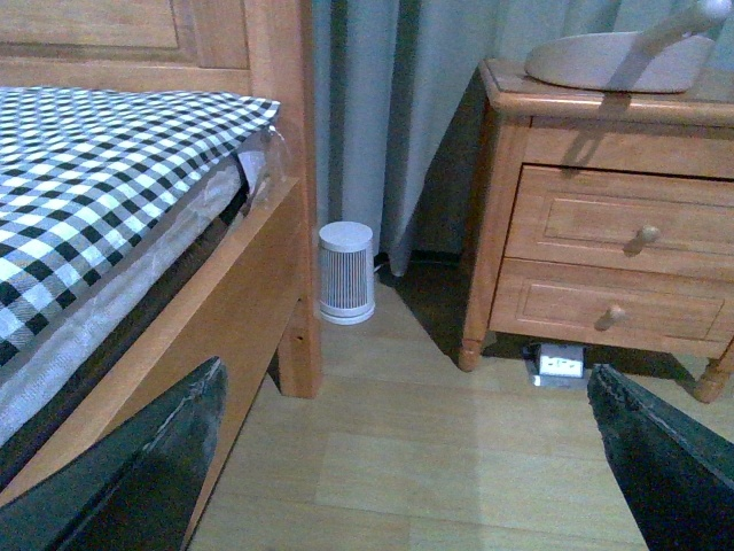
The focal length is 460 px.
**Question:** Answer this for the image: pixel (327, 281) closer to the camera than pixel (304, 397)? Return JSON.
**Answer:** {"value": false}

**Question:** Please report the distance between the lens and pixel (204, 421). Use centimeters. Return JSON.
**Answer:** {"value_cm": 9.0}

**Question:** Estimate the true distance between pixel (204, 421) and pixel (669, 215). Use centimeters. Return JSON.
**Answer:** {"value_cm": 72.8}

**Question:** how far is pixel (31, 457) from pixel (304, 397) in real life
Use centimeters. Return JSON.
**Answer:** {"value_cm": 59.4}

